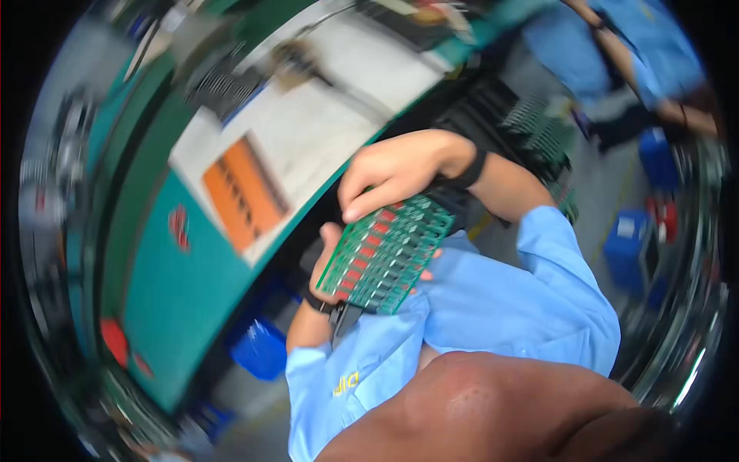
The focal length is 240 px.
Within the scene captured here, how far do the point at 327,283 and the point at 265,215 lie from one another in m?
0.162

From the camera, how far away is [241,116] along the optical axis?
33.8 centimetres

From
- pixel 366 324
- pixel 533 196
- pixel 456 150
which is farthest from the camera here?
pixel 366 324

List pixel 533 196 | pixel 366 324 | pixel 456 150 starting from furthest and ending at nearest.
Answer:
1. pixel 366 324
2. pixel 533 196
3. pixel 456 150

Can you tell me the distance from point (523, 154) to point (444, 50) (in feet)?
1.383

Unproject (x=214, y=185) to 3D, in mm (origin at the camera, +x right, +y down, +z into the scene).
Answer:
(-288, -75, 346)

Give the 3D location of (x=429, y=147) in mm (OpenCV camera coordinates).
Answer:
(55, -83, 229)

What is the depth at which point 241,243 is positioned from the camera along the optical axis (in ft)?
1.172

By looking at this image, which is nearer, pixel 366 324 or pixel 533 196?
pixel 533 196

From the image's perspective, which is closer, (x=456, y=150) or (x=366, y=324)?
(x=456, y=150)

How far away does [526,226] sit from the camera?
0.289 meters

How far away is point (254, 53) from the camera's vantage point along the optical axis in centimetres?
31.9

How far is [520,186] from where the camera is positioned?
27.6cm

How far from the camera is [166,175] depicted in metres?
0.333

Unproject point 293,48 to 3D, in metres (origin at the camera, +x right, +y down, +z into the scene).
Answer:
(-0.132, -0.285, 0.279)

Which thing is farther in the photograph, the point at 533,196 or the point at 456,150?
the point at 533,196

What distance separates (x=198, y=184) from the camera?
1.124ft

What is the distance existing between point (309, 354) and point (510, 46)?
1.088 meters

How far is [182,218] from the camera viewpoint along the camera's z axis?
34.9cm

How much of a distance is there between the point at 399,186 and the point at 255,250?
27.1 cm

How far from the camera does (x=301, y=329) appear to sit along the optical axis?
1.212ft

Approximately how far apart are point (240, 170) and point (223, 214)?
8.2 centimetres

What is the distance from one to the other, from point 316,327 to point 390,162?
0.953 ft
